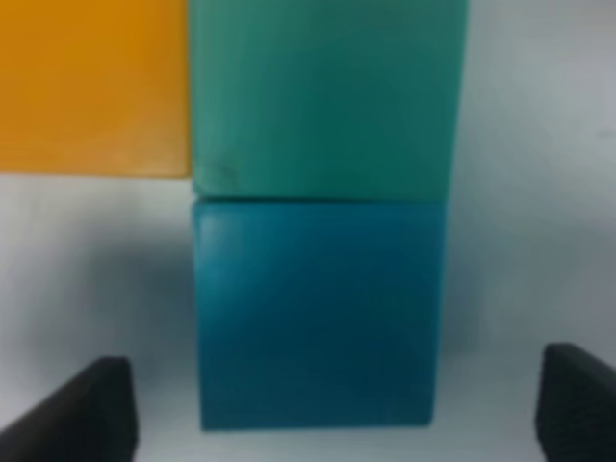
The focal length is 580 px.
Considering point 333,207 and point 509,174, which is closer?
point 333,207

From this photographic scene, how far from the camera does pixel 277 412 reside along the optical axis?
9.7 cm

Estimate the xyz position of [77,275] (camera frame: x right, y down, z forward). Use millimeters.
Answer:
(-51, 10, 129)

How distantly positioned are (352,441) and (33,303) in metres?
0.08

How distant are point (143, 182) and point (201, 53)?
0.163 ft

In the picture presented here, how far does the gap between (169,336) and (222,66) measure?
2.82 inches

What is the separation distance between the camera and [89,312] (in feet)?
0.43

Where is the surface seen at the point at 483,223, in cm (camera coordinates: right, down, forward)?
(3.9, -0.2, 13.3)

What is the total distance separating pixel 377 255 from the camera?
9.2 centimetres

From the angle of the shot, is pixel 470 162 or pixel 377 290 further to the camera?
pixel 470 162

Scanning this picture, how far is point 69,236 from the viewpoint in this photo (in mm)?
127

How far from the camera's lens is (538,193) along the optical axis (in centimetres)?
13.2

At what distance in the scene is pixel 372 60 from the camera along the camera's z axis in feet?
0.28

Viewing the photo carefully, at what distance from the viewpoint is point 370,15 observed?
0.08 metres

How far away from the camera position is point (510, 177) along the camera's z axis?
0.13m

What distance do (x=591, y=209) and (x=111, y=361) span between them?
10.8cm

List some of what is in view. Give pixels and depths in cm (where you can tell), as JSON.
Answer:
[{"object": "sky-blue block", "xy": [317, 312]}, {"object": "teal-green block", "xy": [327, 96], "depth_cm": 8.5}, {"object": "orange block", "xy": [91, 87]}]
